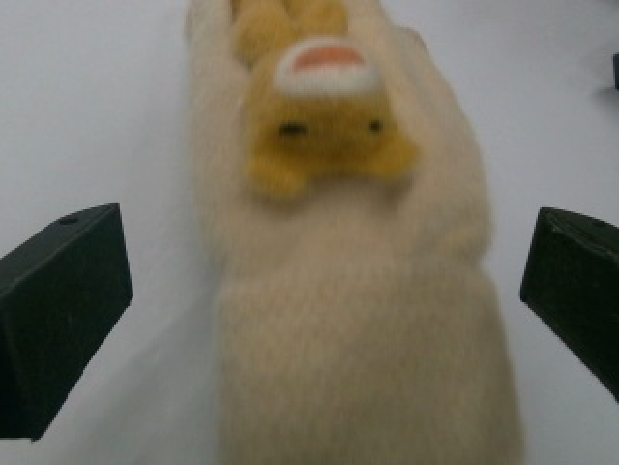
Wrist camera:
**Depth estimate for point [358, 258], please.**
approx. 0.100 m

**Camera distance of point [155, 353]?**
approx. 0.127 m

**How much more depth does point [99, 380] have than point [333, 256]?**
approx. 0.023 m

